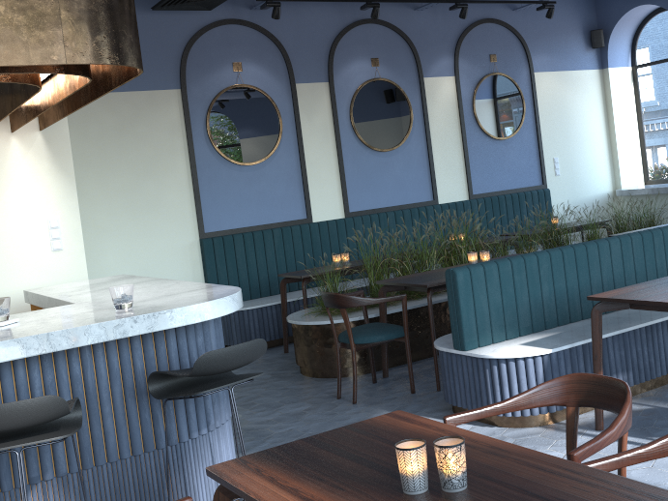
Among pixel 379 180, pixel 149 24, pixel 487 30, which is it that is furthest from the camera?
pixel 487 30

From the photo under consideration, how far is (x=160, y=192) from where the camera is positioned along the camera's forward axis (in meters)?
8.62

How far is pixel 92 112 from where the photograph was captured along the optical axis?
828cm

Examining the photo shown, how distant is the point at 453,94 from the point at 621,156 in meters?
2.89

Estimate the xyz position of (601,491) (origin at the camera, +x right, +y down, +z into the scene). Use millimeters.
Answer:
(626, 564, 2004)

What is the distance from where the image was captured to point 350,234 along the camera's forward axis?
377 inches

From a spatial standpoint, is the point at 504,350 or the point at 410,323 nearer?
the point at 504,350

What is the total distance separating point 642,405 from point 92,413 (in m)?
3.19

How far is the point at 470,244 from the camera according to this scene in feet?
26.6

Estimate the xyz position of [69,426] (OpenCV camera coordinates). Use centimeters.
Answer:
(-99, 66, 333)

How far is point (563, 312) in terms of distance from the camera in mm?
5526

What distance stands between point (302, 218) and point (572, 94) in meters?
4.44

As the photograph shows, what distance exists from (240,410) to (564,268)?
2.53 m

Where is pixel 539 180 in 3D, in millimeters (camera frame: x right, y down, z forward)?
(2695, -916, 11062)

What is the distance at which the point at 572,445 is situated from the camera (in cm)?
296

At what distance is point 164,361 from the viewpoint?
3914mm

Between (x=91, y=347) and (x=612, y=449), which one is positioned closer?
(x=91, y=347)

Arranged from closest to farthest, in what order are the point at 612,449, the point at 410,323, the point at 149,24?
the point at 612,449
the point at 410,323
the point at 149,24

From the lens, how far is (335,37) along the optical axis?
9562 mm

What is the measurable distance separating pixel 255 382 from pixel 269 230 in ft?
7.67

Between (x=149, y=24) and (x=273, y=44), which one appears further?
(x=273, y=44)

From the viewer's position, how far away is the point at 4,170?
252 inches

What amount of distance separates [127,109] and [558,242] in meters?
4.46
